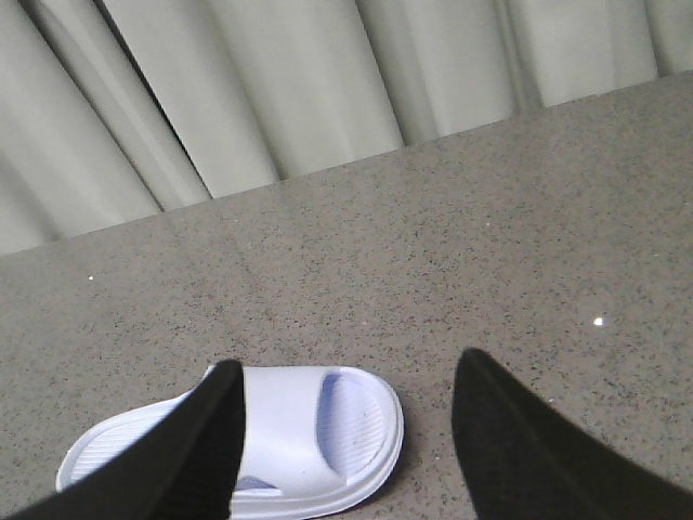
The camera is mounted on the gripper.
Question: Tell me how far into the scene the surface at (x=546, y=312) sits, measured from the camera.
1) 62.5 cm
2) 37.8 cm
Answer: 2

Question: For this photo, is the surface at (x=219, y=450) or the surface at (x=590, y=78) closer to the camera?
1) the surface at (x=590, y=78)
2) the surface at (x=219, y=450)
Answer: 2

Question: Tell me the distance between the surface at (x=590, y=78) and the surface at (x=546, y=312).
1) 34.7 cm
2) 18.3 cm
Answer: 1

